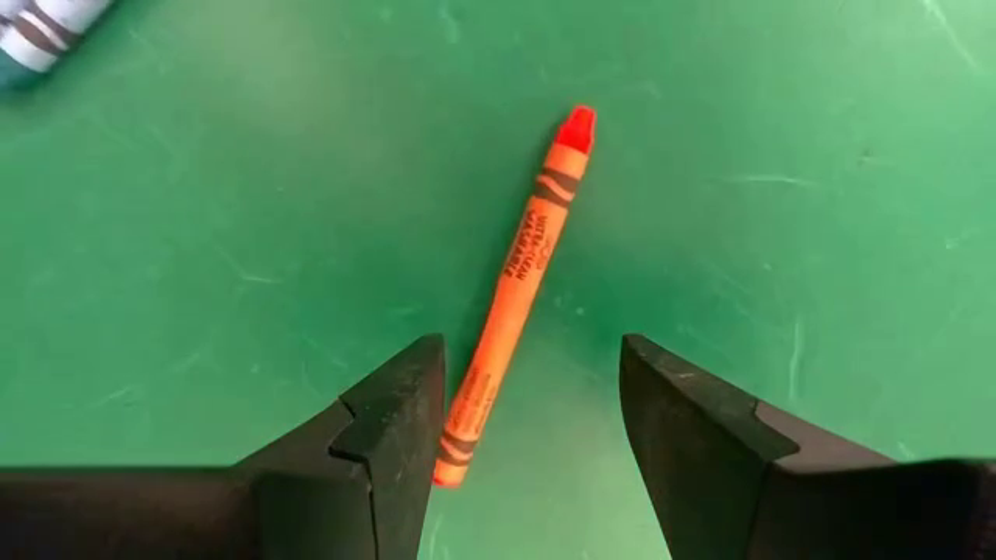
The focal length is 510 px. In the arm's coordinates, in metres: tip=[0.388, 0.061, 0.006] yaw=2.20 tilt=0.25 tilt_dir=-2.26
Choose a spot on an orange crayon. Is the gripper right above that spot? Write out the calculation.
Orange crayon: at (522, 296)
Going straight down, the gripper lands at: (543, 352)
Offset right in the image ≈ -0.006 m
Offset up in the image ≈ 0.014 m
Image right, in the arm's axes = (cos(yaw), sin(yaw)) = (cos(2.20), sin(2.20)) = (-0.589, 0.808)
Image up, in the arm's axes = (-sin(yaw), cos(yaw)) = (-0.808, -0.589)
Move = offset right · image right + offset up · image up = -0.006 · (-0.589, 0.808) + 0.014 · (-0.808, -0.589) = (-0.008, -0.013) m
Target = tip + move = (0.388, 0.061) + (-0.008, -0.013) = (0.380, 0.048) m
Length of the move = √((-0.008)² + (-0.013)²) = 0.015 m
Lined up (within 0.02 m)? 0.015 < 0.02, so yes
